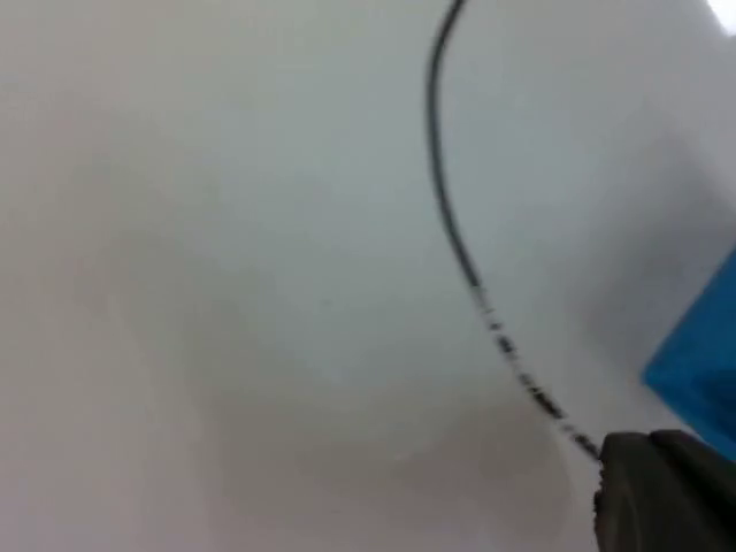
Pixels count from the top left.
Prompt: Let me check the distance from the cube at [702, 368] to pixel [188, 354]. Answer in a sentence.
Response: The 3D distance between the cube at [702, 368] and pixel [188, 354] comes to 102mm.

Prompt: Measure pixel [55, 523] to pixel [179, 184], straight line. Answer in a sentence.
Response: The direct distance between pixel [55, 523] and pixel [179, 184] works out to 70mm.

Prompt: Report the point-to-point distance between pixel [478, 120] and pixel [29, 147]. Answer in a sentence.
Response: Pixel [478, 120] and pixel [29, 147] sit about 98mm from each other.

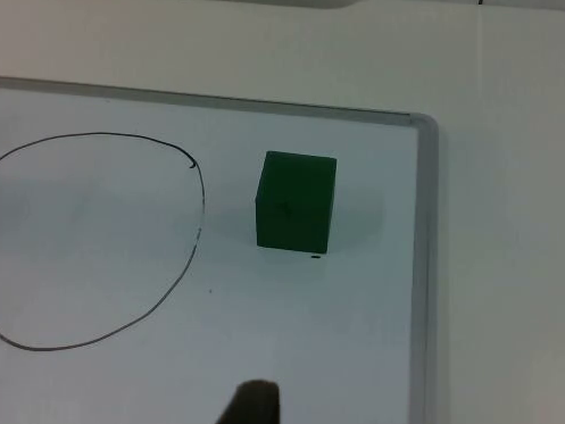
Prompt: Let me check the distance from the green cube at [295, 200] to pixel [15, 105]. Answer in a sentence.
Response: The 3D distance between the green cube at [295, 200] and pixel [15, 105] comes to 290mm.

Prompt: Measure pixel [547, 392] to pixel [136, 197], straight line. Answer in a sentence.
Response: The direct distance between pixel [547, 392] and pixel [136, 197] works out to 313mm.

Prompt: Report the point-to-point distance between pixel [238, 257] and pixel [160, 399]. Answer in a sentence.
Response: Pixel [238, 257] and pixel [160, 399] sit about 115mm from each other.

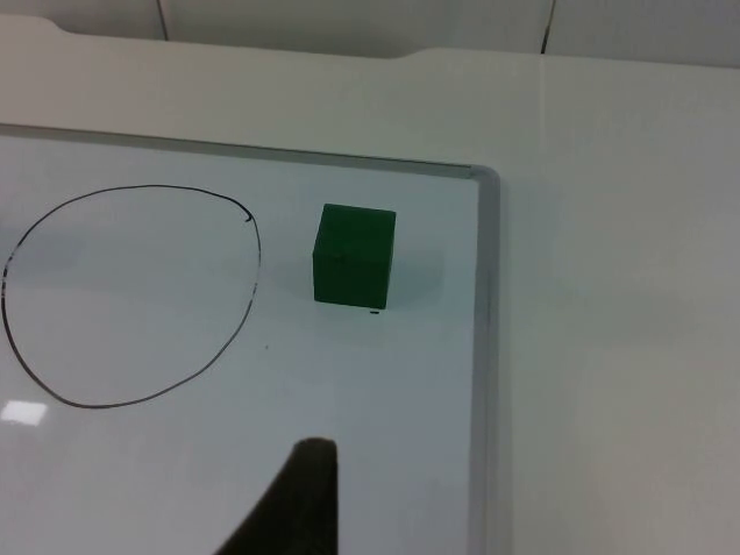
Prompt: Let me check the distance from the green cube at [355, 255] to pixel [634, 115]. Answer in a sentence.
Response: The 3D distance between the green cube at [355, 255] and pixel [634, 115] comes to 336mm.

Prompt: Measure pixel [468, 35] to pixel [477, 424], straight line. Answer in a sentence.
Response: The direct distance between pixel [468, 35] and pixel [477, 424] works out to 458mm.

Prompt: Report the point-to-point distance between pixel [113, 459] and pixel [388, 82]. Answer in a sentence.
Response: Pixel [113, 459] and pixel [388, 82] sit about 429mm from each other.

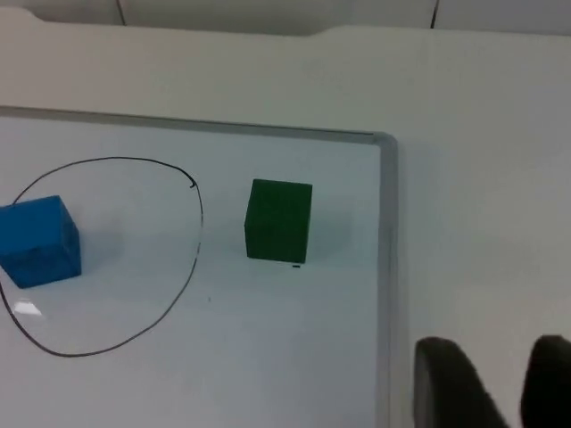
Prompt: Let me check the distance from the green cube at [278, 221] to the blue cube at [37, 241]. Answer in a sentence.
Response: The 3D distance between the green cube at [278, 221] and the blue cube at [37, 241] comes to 180mm.

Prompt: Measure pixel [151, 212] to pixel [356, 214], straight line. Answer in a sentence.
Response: The direct distance between pixel [151, 212] and pixel [356, 214] works out to 184mm.

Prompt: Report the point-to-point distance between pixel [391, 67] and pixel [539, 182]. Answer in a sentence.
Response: Pixel [391, 67] and pixel [539, 182] sit about 210mm from each other.

